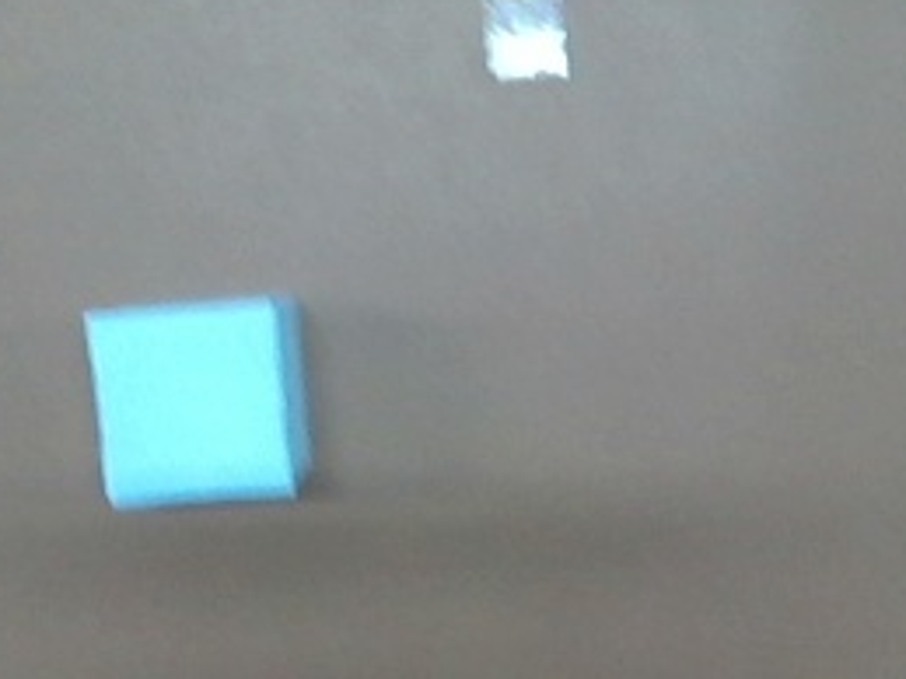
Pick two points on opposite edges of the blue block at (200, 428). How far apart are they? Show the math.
True span ≈ 6.4 cm
Edge pixels: (190, 301), (207, 503)
Span in the image = √((207 - 190)² + (503 - 301)²) = 203 px
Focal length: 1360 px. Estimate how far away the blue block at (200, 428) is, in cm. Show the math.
Distance from the camera = focal length × true span / span in the image = 1360 × 6.4 / 203 = 42.9 cm
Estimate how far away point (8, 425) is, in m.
0.49
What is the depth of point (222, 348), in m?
0.43
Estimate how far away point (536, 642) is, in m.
0.50
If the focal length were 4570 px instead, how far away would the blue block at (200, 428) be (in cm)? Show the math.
Distance from the camera = focal length × true span / span in the image = 4570 × 6.4 / 203 = 144.1 cm
